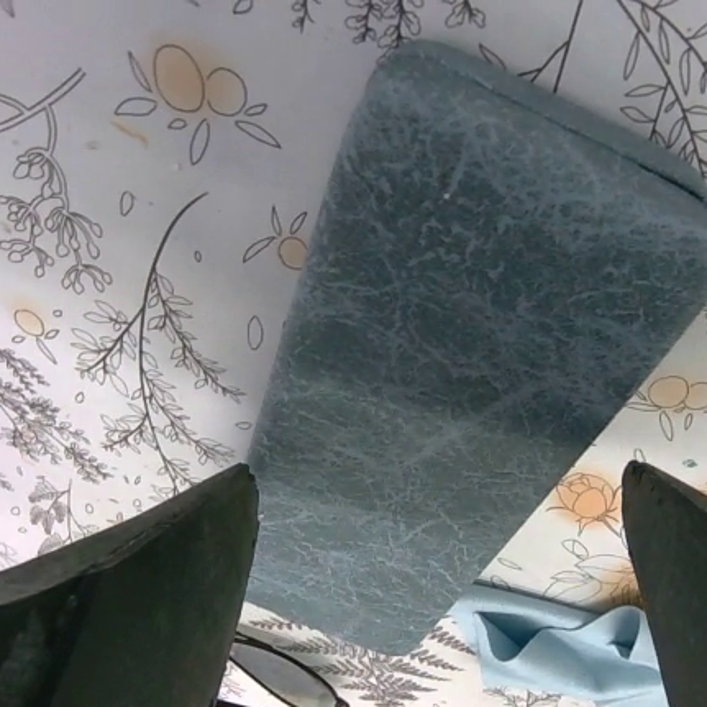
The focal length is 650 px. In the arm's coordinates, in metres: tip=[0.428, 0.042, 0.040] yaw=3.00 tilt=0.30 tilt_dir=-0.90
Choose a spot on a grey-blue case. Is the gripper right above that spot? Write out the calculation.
Grey-blue case: at (488, 328)
Going straight down, the gripper lands at: (436, 484)
Offset right in the picture ~ 0.011 m
Offset up in the picture ~ 0.047 m
Picture right, in the arm's axes = (cos(yaw), sin(yaw)) = (cos(3.00), sin(3.00)) = (-0.990, 0.141)
Picture up, in the arm's axes = (-sin(yaw), cos(yaw)) = (-0.141, -0.990)
Move = offset right * picture right + offset up * picture up = 0.011 * (-0.990, 0.141) + 0.047 * (-0.141, -0.990) = (-0.018, -0.045) m
New position = tip + move = (0.428, 0.042) + (-0.018, -0.045) = (0.410, -0.003) m
Length of the move = sqrt((-0.018)**2 + (-0.045)**2) = 0.048 m
Lined up (within 0.02 m)? 0.048 >= 0.02, so no
